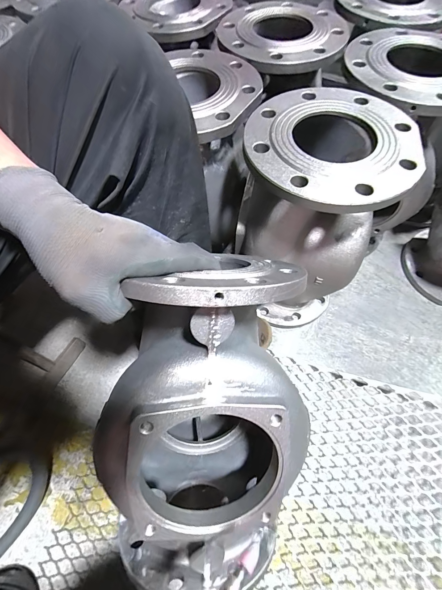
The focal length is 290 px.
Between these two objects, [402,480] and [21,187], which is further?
[402,480]

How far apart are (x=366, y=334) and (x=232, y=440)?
0.39m

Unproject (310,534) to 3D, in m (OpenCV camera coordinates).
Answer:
(0.141, 0.379, 0.457)

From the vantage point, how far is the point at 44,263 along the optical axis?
0.21 meters

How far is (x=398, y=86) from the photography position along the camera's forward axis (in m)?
0.39

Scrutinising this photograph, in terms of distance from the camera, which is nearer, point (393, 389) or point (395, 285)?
point (393, 389)

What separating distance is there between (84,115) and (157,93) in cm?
6.5

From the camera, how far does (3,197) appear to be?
0.675 feet

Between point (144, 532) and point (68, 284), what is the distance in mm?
243

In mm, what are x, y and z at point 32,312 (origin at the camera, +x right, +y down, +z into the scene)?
(-442, 40, 677)

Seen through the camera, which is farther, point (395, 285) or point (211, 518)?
point (395, 285)

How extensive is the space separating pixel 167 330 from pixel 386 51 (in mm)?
526

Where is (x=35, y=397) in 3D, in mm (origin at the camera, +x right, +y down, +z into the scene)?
(-369, 204, 575)

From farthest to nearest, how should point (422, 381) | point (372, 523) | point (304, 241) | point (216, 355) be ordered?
point (422, 381)
point (372, 523)
point (304, 241)
point (216, 355)

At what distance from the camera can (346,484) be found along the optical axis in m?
0.48

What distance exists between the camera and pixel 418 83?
388 millimetres

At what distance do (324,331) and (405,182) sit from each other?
1.197ft

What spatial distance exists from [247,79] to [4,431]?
28.74 inches

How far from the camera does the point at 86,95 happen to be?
0.760 feet

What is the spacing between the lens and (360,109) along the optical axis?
1.219 ft

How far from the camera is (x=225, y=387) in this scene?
0.26 meters

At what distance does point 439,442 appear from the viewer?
0.46 meters

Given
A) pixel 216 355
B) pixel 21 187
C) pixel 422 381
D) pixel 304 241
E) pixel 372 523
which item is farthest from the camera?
pixel 422 381
